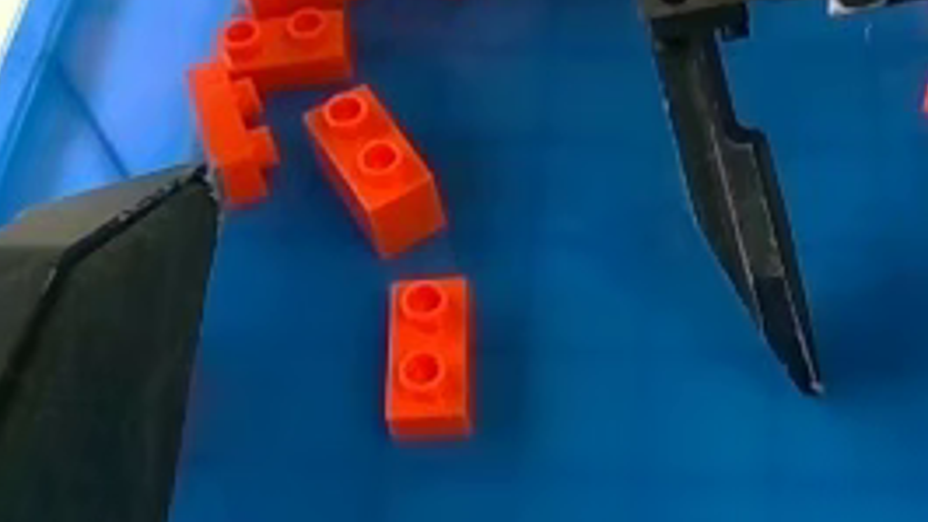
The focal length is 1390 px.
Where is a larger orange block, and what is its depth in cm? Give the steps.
Location: (369, 159)
Endpoints: (329, 98), (421, 239)
Apparent size = √((421 − 329)² + (239 − 98)²) = 168 px
Physical size ≈ 3.5 cm
Depth = focal length × physical size ÷ apparent size = 1390 × 3.5 ÷ 168 = 29.0 cm
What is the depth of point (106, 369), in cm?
7.8
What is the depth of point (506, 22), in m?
0.32
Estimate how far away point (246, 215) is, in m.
0.29
